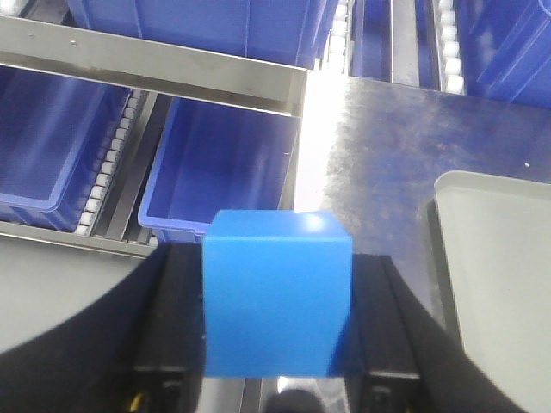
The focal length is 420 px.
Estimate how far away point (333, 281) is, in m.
0.10
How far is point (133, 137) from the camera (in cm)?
116.1
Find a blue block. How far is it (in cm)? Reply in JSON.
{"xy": [276, 266], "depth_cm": 9.3}
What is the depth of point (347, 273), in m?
0.10
